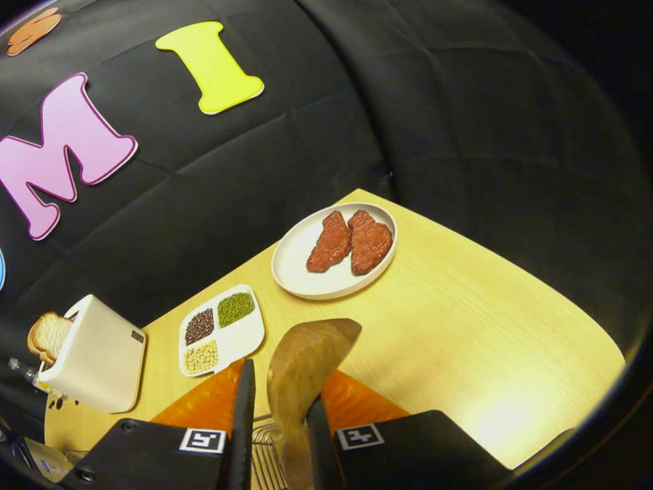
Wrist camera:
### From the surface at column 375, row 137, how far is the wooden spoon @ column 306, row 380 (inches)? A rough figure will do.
31 in

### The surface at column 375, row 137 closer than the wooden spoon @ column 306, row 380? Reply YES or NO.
NO

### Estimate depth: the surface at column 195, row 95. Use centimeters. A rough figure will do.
43 cm

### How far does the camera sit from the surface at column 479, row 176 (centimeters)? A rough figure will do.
66 cm

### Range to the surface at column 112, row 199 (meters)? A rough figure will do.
0.40 m

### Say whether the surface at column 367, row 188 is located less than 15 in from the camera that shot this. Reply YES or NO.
NO

